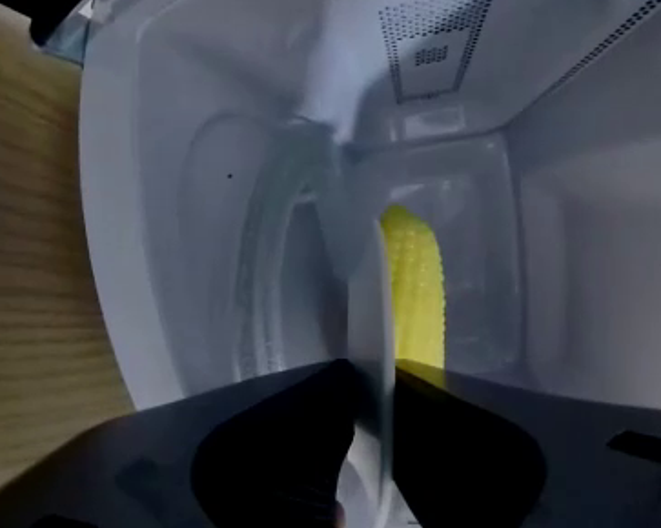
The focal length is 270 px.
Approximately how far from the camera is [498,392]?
0.067 m

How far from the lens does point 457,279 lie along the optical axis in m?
0.289

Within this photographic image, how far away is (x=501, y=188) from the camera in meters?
0.250

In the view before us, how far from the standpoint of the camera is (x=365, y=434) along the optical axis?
10.2 cm

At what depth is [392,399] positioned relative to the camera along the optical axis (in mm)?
92

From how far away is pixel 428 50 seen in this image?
4.73 inches

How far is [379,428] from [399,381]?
21 millimetres

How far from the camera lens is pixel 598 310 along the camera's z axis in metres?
0.146

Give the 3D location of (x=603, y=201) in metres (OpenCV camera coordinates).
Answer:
(0.171, -0.034, 0.123)

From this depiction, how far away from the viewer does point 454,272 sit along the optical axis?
288mm

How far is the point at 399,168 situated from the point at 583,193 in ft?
0.578

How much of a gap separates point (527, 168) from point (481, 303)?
6.13 inches

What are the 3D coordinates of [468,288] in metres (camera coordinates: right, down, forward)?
(0.155, 0.031, 0.288)

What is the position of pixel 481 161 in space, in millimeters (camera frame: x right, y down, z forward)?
(158, -105, 249)

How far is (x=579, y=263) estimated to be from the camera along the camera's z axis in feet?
0.529

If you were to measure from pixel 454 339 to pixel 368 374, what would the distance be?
0.827 feet

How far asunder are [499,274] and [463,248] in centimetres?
5.2
